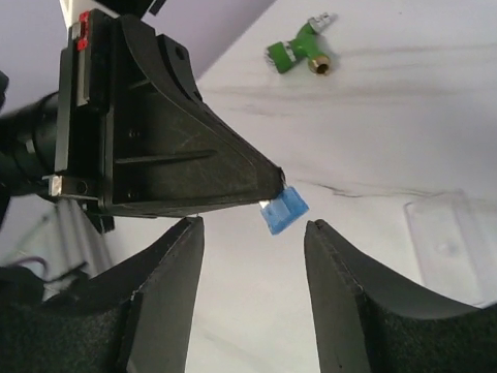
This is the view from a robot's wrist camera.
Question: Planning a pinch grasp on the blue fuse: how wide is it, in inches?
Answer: around 0.5 inches

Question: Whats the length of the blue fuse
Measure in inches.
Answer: around 0.7 inches

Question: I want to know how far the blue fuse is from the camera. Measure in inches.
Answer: around 6.5 inches

